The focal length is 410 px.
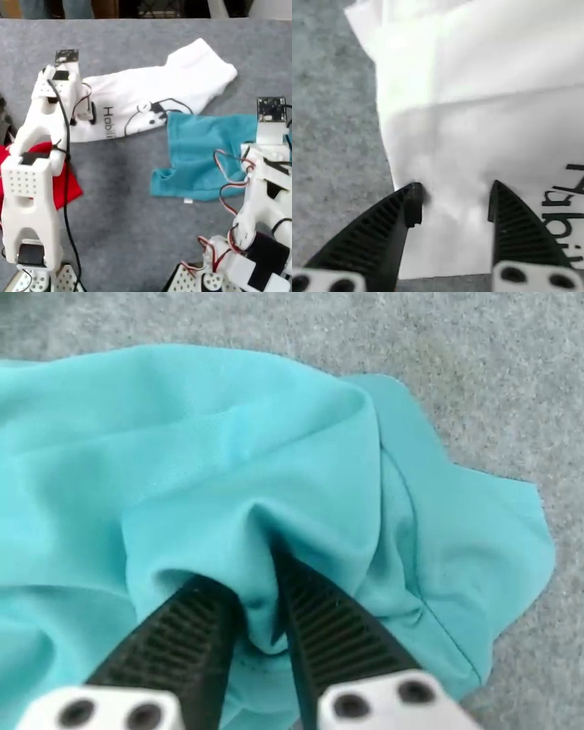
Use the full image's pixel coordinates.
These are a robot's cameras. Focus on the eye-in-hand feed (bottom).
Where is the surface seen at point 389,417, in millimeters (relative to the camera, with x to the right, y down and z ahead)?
(39, -33, 157)

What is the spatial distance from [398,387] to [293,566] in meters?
0.08

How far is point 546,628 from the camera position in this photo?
0.17 m

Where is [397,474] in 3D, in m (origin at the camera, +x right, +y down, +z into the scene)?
(0.040, -0.011, 0.152)

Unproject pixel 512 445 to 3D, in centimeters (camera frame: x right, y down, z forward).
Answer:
(9.7, -2.6, 18.0)

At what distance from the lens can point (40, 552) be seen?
12.4 cm

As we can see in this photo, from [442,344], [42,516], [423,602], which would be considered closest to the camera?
[42,516]

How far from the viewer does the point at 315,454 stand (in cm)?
14.2

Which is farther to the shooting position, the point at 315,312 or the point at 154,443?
the point at 315,312

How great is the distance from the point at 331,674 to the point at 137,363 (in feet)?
0.37

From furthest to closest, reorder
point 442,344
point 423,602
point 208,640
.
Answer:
point 442,344 → point 423,602 → point 208,640

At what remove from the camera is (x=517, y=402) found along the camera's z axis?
18.3 cm

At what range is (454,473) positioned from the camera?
16.1cm

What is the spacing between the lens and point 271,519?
0.13m

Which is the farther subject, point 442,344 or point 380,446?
point 442,344

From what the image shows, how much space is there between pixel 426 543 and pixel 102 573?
0.11 metres

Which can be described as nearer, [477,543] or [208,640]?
[208,640]

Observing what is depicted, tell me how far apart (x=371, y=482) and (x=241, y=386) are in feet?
0.19

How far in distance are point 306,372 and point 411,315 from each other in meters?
0.06

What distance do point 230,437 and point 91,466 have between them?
4.5cm

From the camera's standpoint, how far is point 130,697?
0.07m

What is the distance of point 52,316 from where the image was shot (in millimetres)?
141

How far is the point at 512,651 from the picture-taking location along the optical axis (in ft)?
0.55
